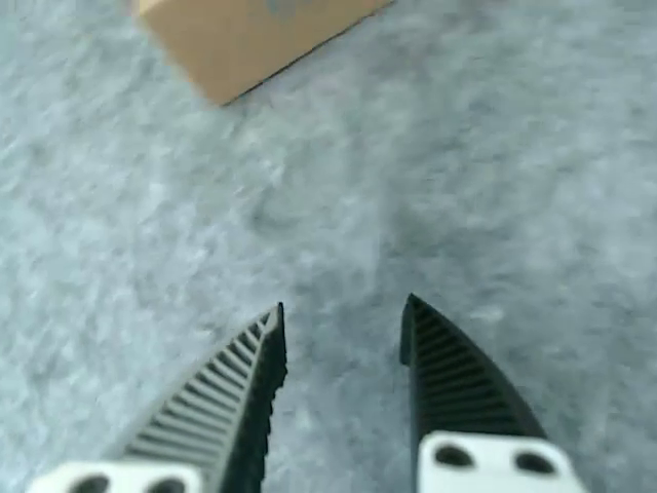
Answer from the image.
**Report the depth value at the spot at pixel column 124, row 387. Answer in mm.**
175 mm.

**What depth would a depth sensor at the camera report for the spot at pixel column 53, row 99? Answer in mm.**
219 mm.

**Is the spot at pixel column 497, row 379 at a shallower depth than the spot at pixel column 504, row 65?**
Yes.

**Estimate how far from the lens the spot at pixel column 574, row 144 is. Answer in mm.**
161 mm.

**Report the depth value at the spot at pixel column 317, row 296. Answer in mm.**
166 mm.

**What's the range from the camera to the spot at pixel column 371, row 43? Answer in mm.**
187 mm.

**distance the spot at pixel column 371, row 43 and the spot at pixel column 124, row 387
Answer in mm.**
165 mm.

